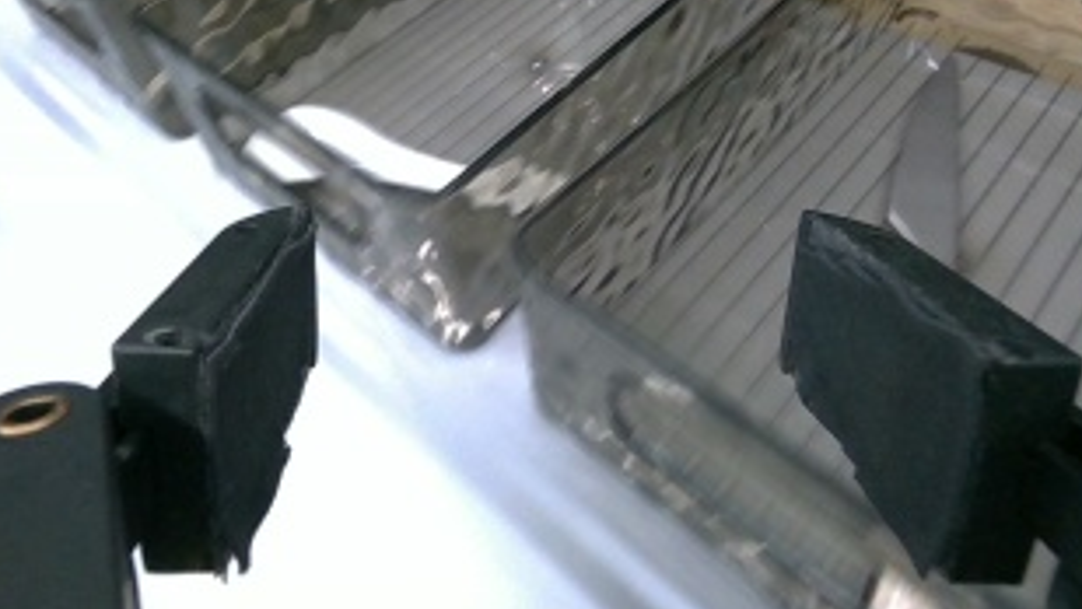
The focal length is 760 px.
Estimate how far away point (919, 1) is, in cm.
32.8
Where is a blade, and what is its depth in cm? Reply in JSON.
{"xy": [926, 169], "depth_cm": 27.1}
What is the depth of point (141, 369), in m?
0.066
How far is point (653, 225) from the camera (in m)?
0.243
